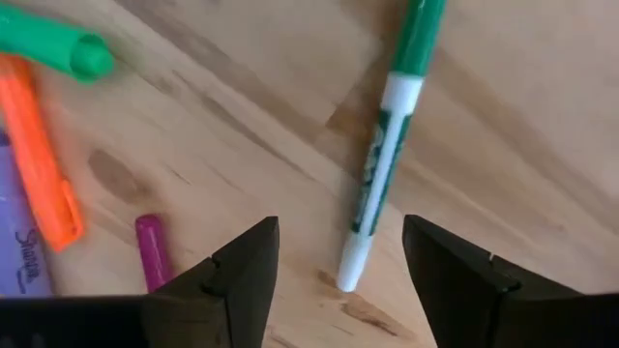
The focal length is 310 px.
If a scanner swept across the photo starting from its left edge, which would it reach first, the orange marker near [44, 165] or the green-capped white marker near [381, 165]? Format: JSON
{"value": "the orange marker"}
In a left-right flipped copy of this picture, which side would the orange marker near [44, 165] be on relative to the green-capped white marker near [381, 165], left or right? Format: JSON
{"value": "right"}
